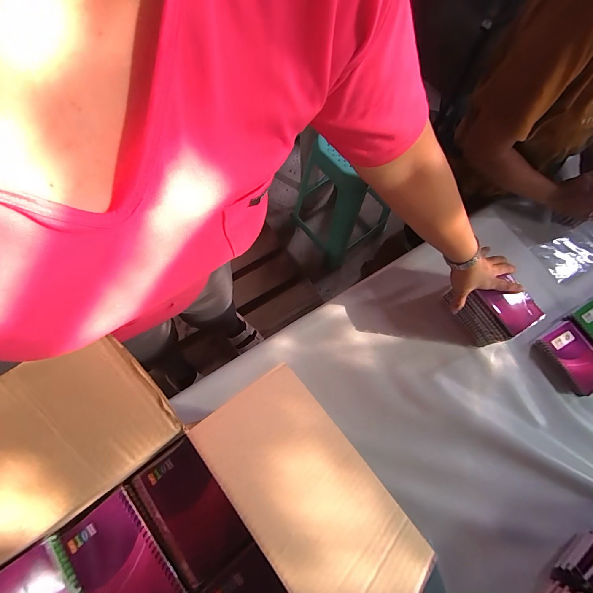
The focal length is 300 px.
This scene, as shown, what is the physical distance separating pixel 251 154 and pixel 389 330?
0.51 m

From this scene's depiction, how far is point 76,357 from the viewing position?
291 millimetres

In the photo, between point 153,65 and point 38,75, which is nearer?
point 38,75

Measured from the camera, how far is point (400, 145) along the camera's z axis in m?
0.31

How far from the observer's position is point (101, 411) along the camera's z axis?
29.9cm

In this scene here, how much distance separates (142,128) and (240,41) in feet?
0.26

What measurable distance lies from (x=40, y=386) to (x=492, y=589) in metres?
0.74

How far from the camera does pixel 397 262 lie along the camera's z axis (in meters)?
0.71

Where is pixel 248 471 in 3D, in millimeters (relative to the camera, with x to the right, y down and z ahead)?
(-50, 182, 314)

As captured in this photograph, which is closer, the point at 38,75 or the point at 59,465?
the point at 38,75

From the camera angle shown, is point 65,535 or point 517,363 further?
point 517,363

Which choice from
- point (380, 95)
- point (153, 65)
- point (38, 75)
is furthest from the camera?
point (380, 95)

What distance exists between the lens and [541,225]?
28.44 inches

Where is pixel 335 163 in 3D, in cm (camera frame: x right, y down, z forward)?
(13.7, -47.4, 107.3)

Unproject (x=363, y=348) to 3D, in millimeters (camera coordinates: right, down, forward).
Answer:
(143, 110, 641)

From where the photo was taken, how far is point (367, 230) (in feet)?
5.11

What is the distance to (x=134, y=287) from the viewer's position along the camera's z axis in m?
0.24

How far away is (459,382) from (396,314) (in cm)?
18.3

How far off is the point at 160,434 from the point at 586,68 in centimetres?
80.7

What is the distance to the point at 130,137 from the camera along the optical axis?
7.23 inches

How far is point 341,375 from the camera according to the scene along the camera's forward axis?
0.62 metres

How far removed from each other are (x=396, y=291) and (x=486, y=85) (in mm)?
428

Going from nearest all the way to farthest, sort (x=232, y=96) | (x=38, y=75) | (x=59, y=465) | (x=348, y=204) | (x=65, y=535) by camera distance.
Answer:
(x=38, y=75) < (x=232, y=96) < (x=59, y=465) < (x=65, y=535) < (x=348, y=204)
